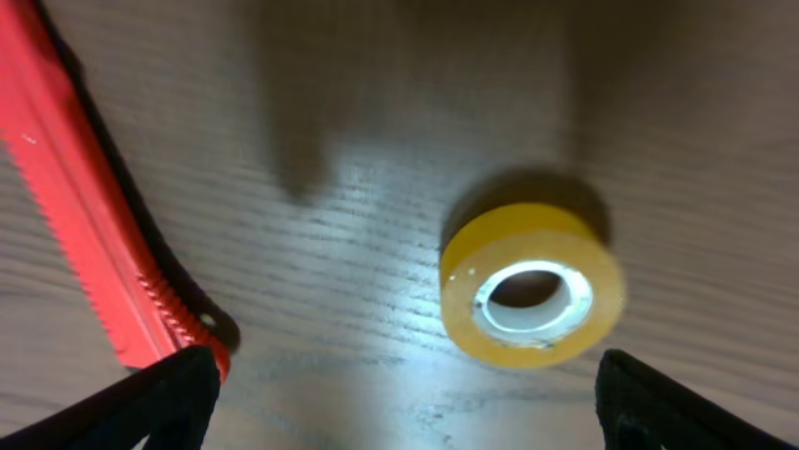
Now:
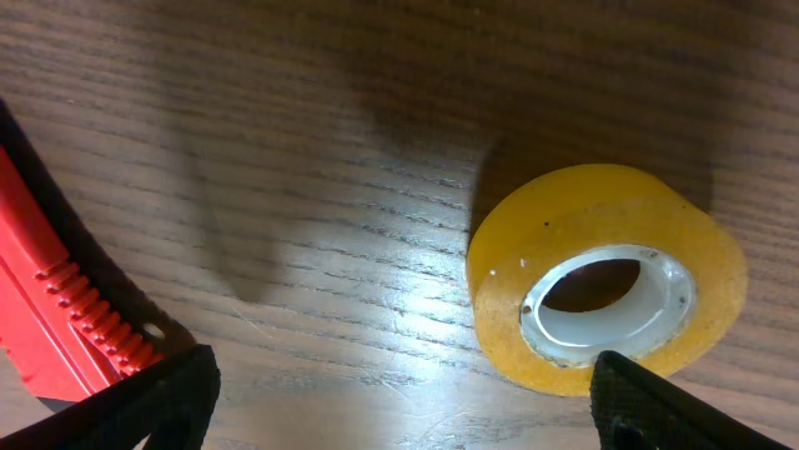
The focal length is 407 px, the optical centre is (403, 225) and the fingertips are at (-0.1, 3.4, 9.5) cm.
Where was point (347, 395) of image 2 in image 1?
[352, 372]
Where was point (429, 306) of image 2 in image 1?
[413, 304]
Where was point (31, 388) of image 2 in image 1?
[121, 359]
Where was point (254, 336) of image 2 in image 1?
[282, 325]
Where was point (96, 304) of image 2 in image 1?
[173, 298]
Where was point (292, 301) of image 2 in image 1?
[312, 299]
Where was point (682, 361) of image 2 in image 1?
[585, 344]
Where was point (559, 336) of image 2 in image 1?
[502, 324]
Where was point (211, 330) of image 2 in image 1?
[250, 320]
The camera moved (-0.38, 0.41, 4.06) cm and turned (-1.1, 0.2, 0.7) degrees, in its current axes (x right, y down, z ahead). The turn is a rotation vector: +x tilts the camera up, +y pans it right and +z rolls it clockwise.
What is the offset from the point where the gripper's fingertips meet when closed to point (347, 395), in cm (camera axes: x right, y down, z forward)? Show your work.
In image 1: (352, 372)
Lens distortion: small
With the camera's turn undone = (352, 372) rotated by (1.1, -0.2, -0.7) degrees = (353, 364)
Disparity in y = 364 - 395 = -31 px
Pixels from centre = 364 - 225 = 139 px
Depth = (focal length × move down - pixels from centre × move ahead) / disparity = (407 × 0.41 - 139 × 4.06) / (-31) = (166.87 - 564.34) / (-31) = -397.47 / (-31) = 12.8 cm
Right of the camera = (x - centre x) × depth / focal length = (347 - 403) × 12.8 / 407 = -1.8 cm
Down from the camera = (y - centre y) × depth / focal length = (395 - 225) × 12.8 / 407 = 5.3 cm
Offset = (right, down, depth) - fingertips = (-1.8, 5.3, 12.8) - (-0.1, 3.4, 9.5) = (-1.7, 1.9, 3.3) cm
If I closed now, would that point be between the fingertips? no
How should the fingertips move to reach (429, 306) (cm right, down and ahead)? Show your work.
In image 1: (413, 304)
Lens distortion: small
With the camera's turn undone = (413, 304) rotated by (1.1, -0.2, -0.7) degrees = (412, 296)
Disparity in x = 412 - 429 = -17 px
Pixels from centre = 412 - 403 = 9 px
Depth = (focal length × move right - pixels from centre × move ahead) / disparity = (407 × (-0.38) - 9 × 4.06) / (-17) = (-154.66 - 36.54) / (-17) = -191.2 / (-17) = 11.2 cm
Right of the camera = (x - centre x) × depth / focal length = (429 - 403) × 11.2 / 407 = 0.7 cm
Down from the camera = (y - centre y) × depth / focal length = (306 - 225) × 11.2 / 407 = 2.2 cm
Offset = (right, down, depth) - fingertips = (0.7, 2.2, 11.2) - (-0.1, 3.4, 9.5) = (0.8, -1.2, 1.7) cm
If I closed now, would that point be between the fingertips? no
